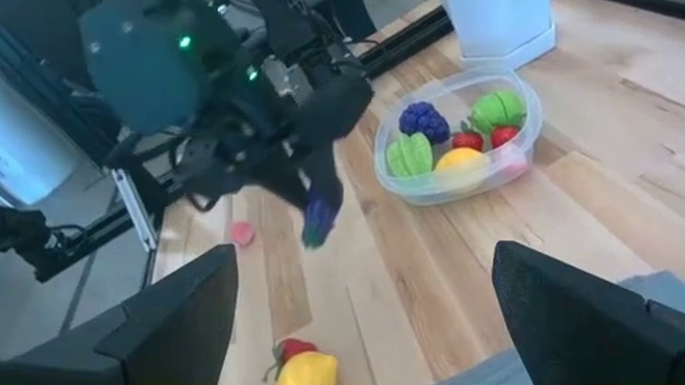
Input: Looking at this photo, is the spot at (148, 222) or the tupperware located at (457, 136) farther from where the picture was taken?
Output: the spot at (148, 222)
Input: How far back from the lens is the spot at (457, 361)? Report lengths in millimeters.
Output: 358 millimeters
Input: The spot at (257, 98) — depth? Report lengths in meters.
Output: 0.337 meters
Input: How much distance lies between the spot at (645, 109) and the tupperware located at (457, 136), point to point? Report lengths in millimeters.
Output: 172 millimeters
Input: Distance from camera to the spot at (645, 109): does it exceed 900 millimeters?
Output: nope
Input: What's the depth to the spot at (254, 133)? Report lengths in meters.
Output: 0.330 meters
